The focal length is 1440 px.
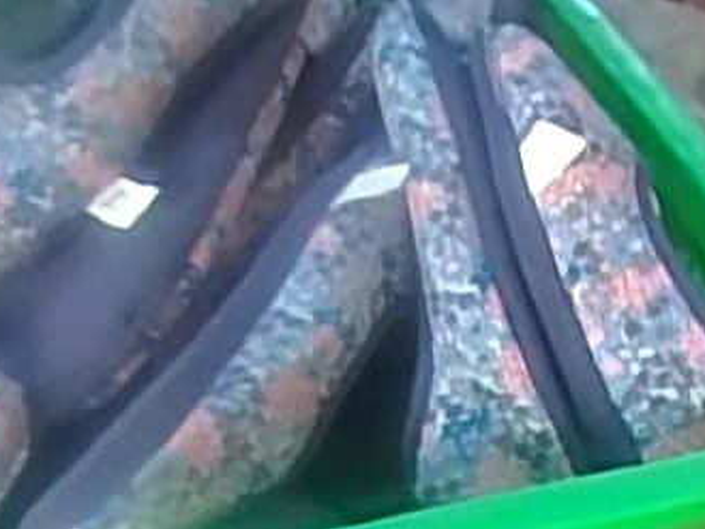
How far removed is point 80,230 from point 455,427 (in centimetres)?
16.6

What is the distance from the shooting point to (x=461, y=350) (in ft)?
1.894

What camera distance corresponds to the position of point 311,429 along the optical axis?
544 mm

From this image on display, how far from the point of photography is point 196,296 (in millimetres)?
565

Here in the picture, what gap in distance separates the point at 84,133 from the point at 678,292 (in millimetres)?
243

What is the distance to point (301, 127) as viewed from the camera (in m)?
0.648

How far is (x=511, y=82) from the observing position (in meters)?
0.605

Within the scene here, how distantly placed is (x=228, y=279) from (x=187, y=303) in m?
0.021

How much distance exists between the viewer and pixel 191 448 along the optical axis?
495mm

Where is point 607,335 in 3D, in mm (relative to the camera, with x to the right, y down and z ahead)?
(101, 28, 565)

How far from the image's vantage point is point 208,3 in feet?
1.994

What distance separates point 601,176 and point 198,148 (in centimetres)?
16.5

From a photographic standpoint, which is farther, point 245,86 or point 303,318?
point 245,86

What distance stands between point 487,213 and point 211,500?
167 millimetres

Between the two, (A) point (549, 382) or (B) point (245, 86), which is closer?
(A) point (549, 382)

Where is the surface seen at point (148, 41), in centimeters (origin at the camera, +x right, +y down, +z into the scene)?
(-8.2, -9.0, 59.0)

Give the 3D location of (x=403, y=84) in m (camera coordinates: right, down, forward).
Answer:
(0.022, -0.077, 0.617)

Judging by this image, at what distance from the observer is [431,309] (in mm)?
594

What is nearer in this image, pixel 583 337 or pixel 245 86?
pixel 583 337

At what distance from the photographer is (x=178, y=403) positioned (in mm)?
543

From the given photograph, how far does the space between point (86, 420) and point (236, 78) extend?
169 mm
